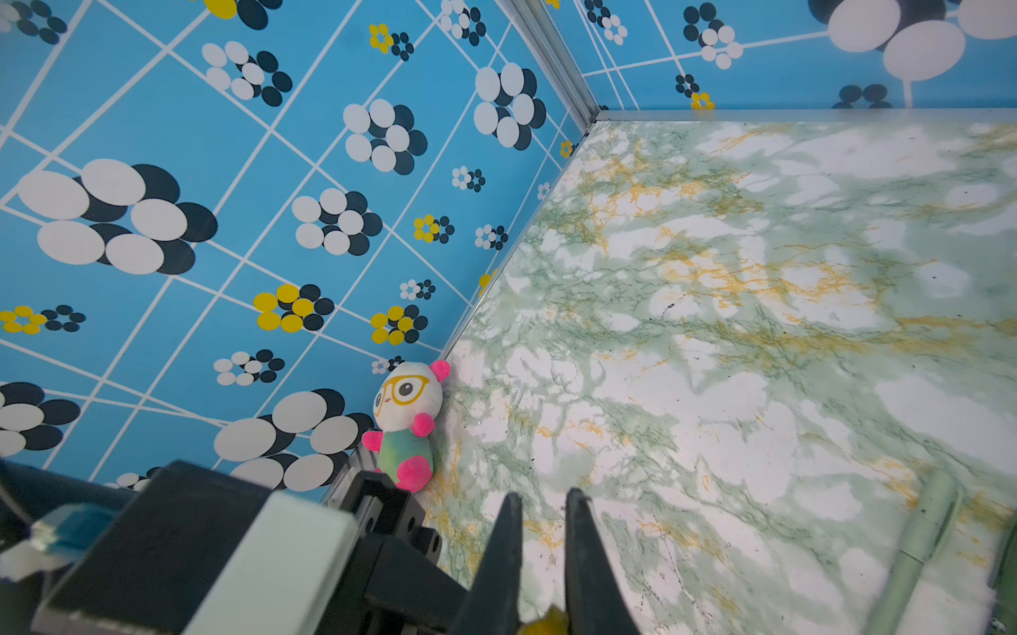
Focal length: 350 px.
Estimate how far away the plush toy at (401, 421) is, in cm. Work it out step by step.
Physical size ≈ 9.8 cm
Edges: (374, 417), (434, 427)
Apparent size = √((434 − 374)² + (427 − 417)²) = 61 px
Distance = focal length × physical size / apparent size = 350 × 9.8 / 61 = 56.2 cm
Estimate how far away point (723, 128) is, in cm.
47.6
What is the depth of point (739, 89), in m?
0.477
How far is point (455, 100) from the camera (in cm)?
57.0
